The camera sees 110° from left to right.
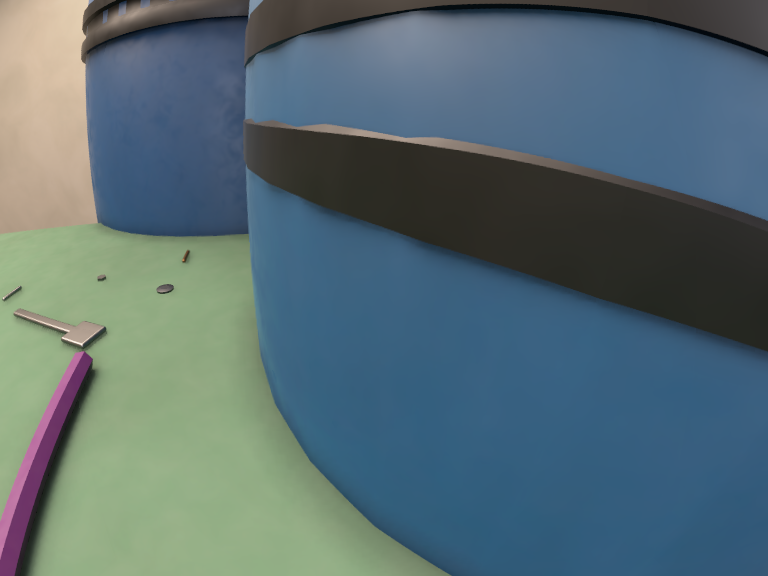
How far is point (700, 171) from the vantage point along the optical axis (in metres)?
0.083

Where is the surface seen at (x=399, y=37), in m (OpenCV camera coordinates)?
(0.006, -0.091, 0.126)

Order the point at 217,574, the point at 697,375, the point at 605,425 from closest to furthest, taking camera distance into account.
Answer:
1. the point at 697,375
2. the point at 605,425
3. the point at 217,574

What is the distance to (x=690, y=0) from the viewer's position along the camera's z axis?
64 millimetres

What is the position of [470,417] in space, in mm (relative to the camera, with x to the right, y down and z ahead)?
(37, 55, 160)

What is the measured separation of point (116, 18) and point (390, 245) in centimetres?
87.6

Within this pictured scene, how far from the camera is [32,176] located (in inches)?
62.01

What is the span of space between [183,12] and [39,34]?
1838 millimetres

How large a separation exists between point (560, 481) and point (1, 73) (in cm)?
280.5

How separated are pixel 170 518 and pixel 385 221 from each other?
25.7 cm

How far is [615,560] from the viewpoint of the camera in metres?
0.140

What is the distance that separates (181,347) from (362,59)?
1.281ft

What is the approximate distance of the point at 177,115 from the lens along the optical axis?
65.0 cm

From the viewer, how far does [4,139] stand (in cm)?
142.7

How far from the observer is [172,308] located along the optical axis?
0.494 m

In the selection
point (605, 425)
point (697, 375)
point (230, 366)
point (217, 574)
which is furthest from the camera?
point (230, 366)

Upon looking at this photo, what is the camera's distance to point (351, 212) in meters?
0.169

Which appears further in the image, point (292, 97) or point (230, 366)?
point (230, 366)

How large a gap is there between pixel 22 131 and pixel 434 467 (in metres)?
2.592

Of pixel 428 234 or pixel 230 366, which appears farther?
pixel 230 366

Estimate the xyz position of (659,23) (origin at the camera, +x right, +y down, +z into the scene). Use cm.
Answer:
(7.5, -7.2, 7.3)

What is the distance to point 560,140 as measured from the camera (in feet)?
0.342

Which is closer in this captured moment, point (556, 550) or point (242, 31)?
point (556, 550)
